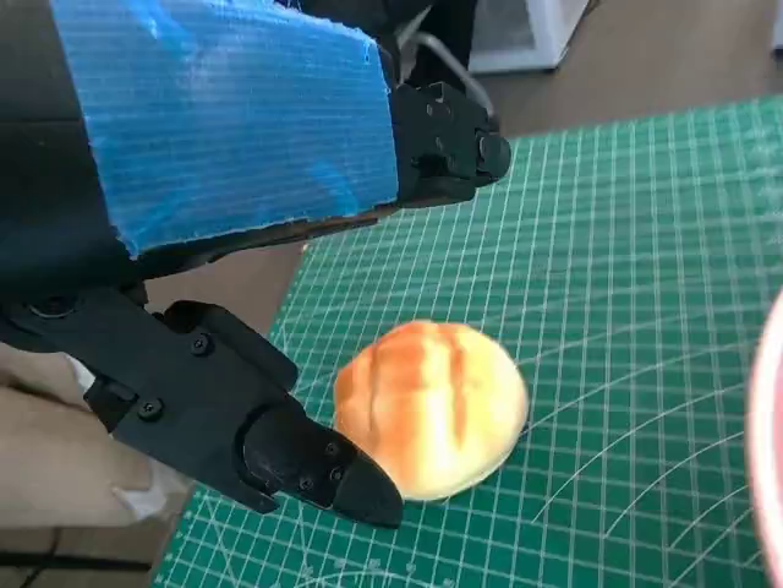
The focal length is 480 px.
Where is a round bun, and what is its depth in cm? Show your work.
Pixel: (430, 407)
Opposite edges: (374, 342), (497, 467)
Apparent size = sqrt((497 - 374)^2 + (467 - 342)^2) = 175 px
Physical size ≈ 6.9 cm
Distance from the camera = focal length * physical size / apparent size = 480 * 6.9 / 175 = 18.9 cm
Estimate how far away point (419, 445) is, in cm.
17.0
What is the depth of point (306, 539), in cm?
21.2
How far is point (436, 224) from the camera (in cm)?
30.1
